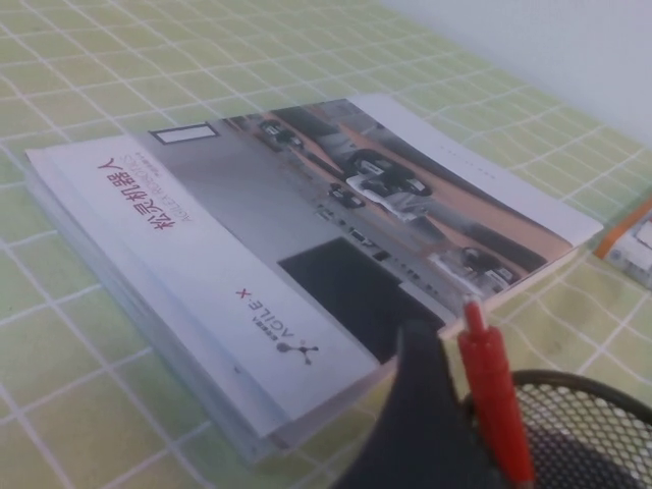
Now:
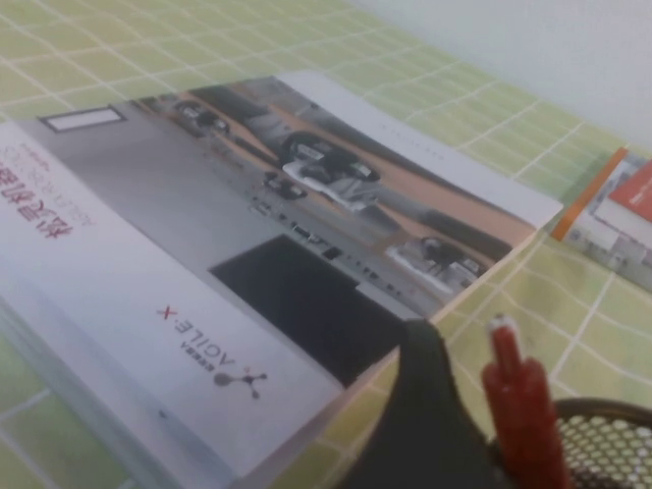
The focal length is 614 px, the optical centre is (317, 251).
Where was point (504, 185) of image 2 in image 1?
[549, 205]
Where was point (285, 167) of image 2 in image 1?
[349, 180]
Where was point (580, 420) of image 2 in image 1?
[550, 389]
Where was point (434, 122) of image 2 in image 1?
[493, 143]
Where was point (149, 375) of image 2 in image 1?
[227, 339]
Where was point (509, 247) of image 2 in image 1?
[544, 260]
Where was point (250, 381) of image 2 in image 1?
[304, 351]
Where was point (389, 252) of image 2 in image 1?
[432, 257]
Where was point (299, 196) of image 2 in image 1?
[358, 205]
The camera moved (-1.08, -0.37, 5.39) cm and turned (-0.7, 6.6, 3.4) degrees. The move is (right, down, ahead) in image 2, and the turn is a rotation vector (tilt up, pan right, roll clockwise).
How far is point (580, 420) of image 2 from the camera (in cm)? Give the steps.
In image 1: (550, 389)
Lens distortion: small
With the camera's turn undone = (550, 389) rotated by (0.7, -6.6, -3.4) degrees = (479, 365)
Disparity in x = 479 − 580 = -101 px
Pixels from centre = 479 − 317 = 162 px
Depth = (focal length × move right − pixels from centre × move ahead) ÷ disparity = (614 × (-1.08) − 162 × 5.39) ÷ (-101) = (-663.12 − 873.18) ÷ (-101) = -1536.3 ÷ (-101) = 15.2 cm
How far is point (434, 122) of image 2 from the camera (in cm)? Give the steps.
In image 1: (493, 143)
Lens distortion: small
With the camera's turn undone = (493, 143) rotated by (0.7, -6.6, -3.4) degrees = (412, 130)
Disparity in x = 412 − 434 = -22 px
Pixels from centre = 412 − 317 = 95 px
Depth = (focal length × move right − pixels from centre × move ahead) ÷ disparity = (614 × (-1.08) − 95 × 5.39) ÷ (-22) = (-663.12 − 512.05) ÷ (-22) = -1175.17 ÷ (-22) = 53.4 cm
